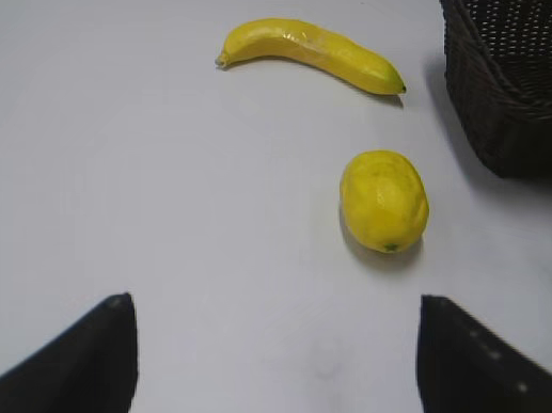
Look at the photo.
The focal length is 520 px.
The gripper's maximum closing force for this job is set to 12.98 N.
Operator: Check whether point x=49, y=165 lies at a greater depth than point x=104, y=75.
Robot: nope
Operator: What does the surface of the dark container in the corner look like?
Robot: It has a woven-looking texture.
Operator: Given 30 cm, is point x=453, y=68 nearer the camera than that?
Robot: nope
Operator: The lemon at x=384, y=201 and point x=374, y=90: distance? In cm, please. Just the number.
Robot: 16.0
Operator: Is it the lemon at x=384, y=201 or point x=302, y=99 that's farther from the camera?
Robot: point x=302, y=99
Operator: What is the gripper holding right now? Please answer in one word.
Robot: Nothing
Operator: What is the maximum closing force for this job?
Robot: The maximum closing force is 12.98 N.
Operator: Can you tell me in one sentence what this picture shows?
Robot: A yellow banana, a yellow lemon-like fruit and part of a dark basket sit on a pale surface, with two dark gripper fingers at the bottom edge.
